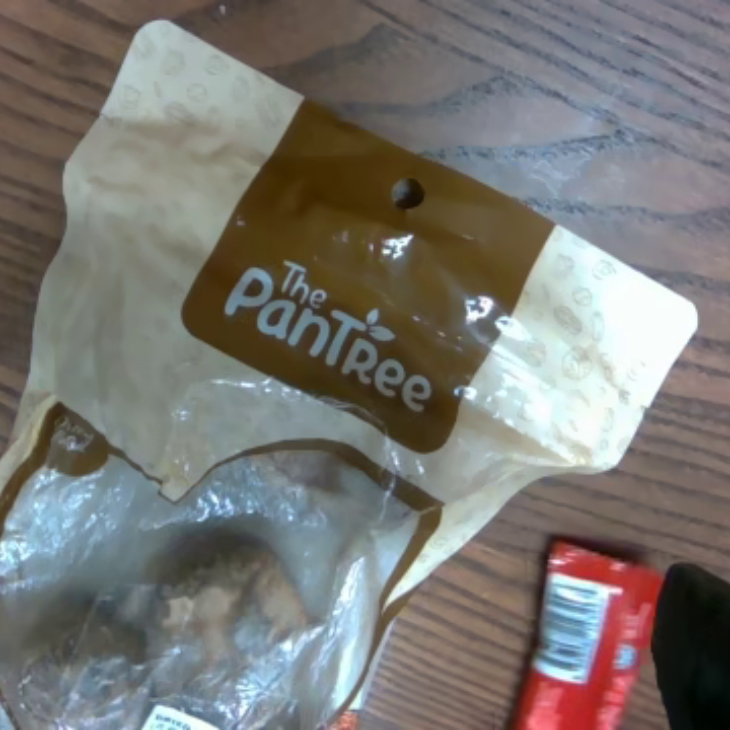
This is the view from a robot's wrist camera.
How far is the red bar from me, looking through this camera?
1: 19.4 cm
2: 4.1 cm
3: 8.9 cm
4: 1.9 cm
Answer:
1
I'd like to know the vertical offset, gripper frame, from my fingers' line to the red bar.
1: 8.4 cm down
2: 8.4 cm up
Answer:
1
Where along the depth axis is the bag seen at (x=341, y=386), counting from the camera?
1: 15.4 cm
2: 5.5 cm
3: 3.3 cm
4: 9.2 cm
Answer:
1
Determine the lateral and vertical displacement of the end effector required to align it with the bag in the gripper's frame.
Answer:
1.0 cm to the right, then 0.1 cm up.
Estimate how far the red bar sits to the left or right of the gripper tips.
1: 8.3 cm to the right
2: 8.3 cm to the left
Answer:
1
